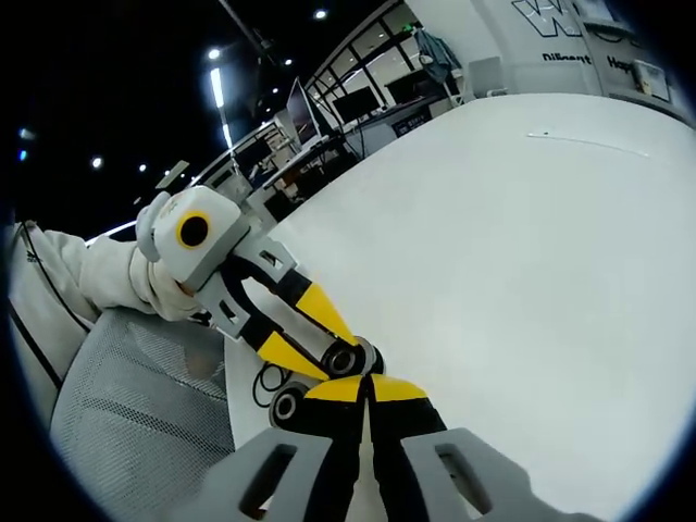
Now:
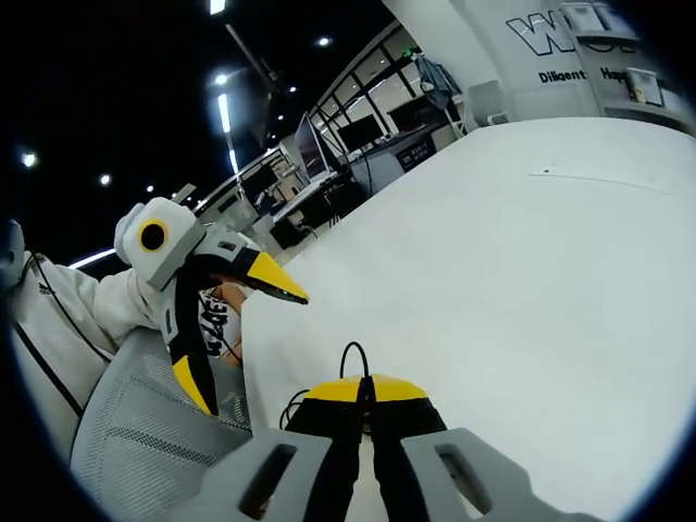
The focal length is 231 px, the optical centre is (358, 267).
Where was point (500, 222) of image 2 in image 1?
[497, 176]
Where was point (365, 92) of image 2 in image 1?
[363, 66]
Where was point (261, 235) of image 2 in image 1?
[256, 209]
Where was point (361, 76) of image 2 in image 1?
[359, 49]
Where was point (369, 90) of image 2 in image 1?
[366, 64]
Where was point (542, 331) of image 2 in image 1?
[548, 285]
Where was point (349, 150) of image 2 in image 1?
[345, 121]
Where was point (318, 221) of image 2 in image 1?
[311, 192]
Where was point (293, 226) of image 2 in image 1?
[287, 199]
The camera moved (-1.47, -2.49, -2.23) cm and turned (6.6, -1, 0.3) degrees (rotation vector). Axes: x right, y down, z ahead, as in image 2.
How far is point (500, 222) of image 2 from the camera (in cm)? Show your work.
Match in image 1: (497, 176)
Lens distortion: too large to triangulate
Depth ≈ 26.1 cm
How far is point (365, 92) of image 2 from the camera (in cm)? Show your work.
Match in image 1: (363, 66)
Lens distortion: too large to triangulate
Depth ≈ 334.8 cm
